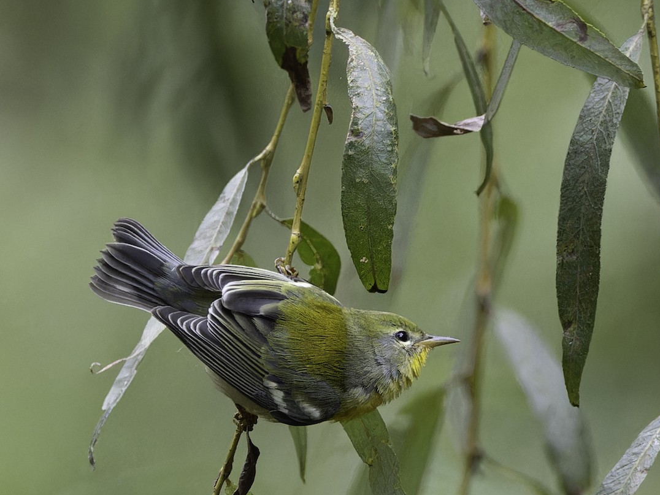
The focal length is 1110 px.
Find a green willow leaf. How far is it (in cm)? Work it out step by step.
Position in the image: (586, 219)
Edge pixels: (571, 402), (636, 34)
Span in pixels = sqrt((636 - 571)**2 + (402 - 34)**2) = 374 px
Actual span ~ 8.8 cm
Depth = focal length * actual span / span in pixels = 1110 * 8.8 / 374 = 26.1 cm
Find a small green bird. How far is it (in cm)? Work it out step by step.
Position in the image: (266, 333)
Edge pixels: (99, 262), (408, 386)
Span in pixels = sqrt((408 - 99)**2 + (386 - 262)**2) = 333 px
Actual span ~ 9.6 cm
Depth = focal length * actual span / span in pixels = 1110 * 9.6 / 333 = 32.0 cm
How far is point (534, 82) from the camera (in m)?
0.402
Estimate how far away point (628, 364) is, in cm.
42.1
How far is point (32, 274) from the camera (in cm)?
41.7
